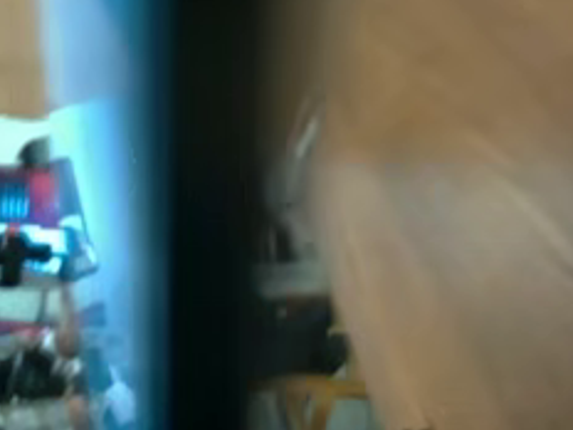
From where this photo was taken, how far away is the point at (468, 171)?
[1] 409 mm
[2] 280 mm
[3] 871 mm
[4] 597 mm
4
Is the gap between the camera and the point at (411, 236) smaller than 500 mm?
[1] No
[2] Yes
1
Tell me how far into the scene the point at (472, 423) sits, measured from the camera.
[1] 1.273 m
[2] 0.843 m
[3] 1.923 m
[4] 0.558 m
4
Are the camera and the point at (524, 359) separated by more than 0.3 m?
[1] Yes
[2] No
1
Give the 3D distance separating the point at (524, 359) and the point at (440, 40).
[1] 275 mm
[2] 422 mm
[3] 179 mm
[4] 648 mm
1
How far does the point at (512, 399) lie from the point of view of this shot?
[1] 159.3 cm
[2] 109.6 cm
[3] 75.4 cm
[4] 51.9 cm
4
